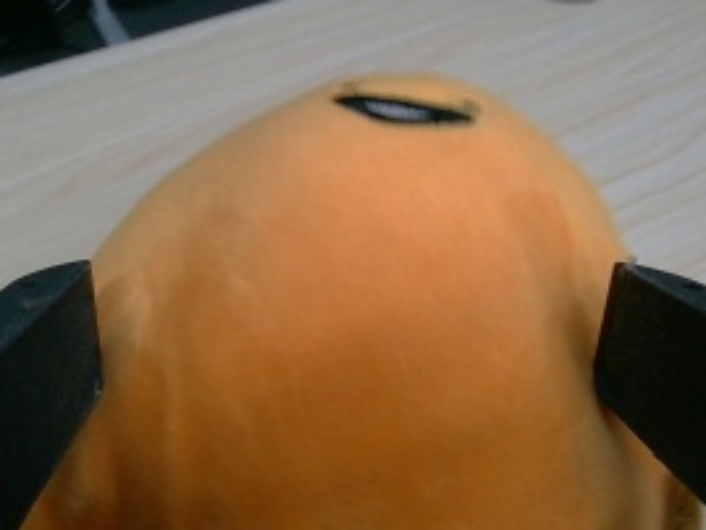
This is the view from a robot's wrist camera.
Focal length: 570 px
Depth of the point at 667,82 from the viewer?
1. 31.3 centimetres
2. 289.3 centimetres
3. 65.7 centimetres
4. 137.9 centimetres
1.
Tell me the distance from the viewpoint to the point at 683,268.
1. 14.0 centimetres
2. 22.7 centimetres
2.
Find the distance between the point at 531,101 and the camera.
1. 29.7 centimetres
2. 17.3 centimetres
1.
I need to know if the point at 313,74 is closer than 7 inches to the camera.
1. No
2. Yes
1.
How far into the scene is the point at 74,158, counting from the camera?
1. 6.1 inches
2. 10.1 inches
2.
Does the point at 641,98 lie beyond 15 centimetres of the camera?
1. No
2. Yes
2.
